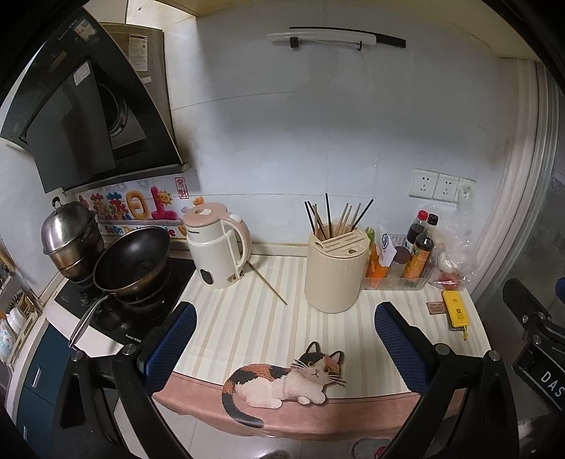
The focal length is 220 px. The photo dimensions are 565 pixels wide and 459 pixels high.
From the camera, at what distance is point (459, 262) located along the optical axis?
485mm

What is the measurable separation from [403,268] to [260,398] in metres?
0.504

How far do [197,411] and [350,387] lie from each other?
1.116 ft

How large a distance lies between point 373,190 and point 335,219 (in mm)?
148

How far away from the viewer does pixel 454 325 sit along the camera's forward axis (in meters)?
0.434

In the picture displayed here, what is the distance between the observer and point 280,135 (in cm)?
51.8

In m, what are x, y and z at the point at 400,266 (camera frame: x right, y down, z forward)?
(0.325, 0.075, 0.545)

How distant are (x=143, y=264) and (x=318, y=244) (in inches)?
23.12

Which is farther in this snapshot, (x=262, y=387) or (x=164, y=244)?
(x=164, y=244)

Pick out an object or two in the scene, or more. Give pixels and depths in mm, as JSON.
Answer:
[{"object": "yellow phone", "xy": [456, 310], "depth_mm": 465}, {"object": "cream ribbed utensil holder", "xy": [334, 273], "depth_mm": 455}]

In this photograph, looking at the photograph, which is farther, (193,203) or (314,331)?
(193,203)

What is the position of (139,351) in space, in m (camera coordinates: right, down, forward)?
(-0.059, 0.046, 0.065)

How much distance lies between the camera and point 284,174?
583mm

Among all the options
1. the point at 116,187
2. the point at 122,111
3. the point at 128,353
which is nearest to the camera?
the point at 128,353

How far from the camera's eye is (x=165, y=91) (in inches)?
17.03

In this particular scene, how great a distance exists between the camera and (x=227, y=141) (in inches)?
21.21

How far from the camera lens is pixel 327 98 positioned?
0.441m

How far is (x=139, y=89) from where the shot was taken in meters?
0.301
